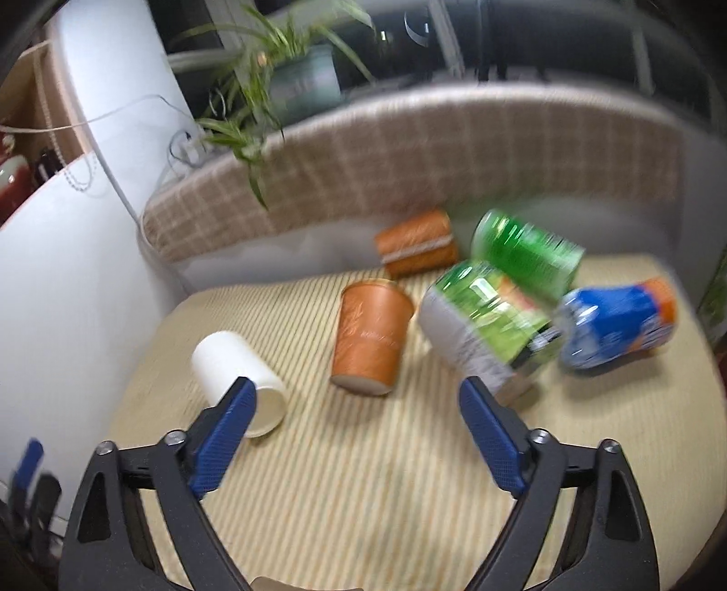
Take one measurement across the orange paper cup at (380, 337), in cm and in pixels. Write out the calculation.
Real size ≈ 5.9 cm
Edge pixels: (336, 332), (406, 341)
Size in the image = sqrt((406 - 336)^2 + (341 - 332)^2) = 71 px
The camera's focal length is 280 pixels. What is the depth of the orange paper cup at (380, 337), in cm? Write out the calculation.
Depth = focal length * real size / size in the image = 280 * 5.9 / 71 = 23.3 cm
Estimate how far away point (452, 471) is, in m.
0.175
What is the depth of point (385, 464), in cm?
19.6
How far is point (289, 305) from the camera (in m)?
0.374
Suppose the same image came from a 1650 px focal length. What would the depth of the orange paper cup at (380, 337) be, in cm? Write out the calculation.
Depth = focal length * real size / size in the image = 1650 * 5.9 / 71 = 137.1 cm
